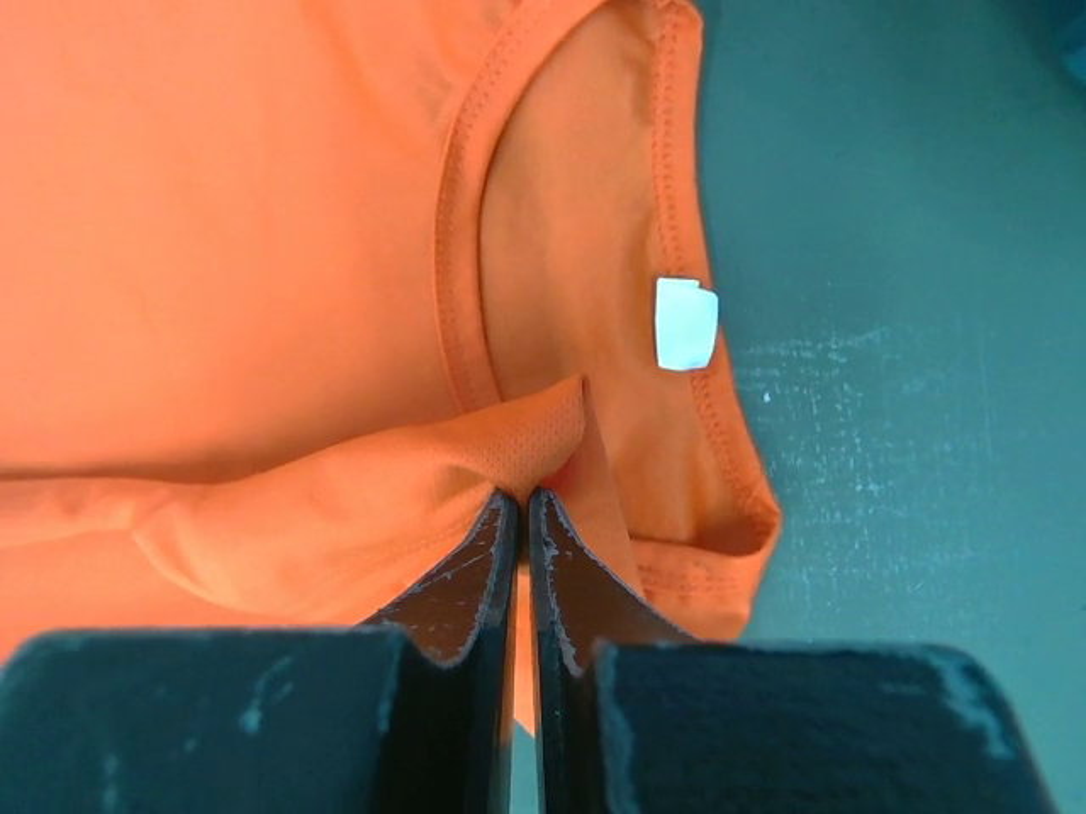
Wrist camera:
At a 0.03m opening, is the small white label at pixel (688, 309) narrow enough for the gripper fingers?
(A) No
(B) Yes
B
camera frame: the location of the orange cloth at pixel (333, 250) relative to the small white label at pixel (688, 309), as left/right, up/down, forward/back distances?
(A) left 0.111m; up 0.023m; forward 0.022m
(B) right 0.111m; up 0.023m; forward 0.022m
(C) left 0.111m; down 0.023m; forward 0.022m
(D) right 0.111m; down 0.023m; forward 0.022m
A
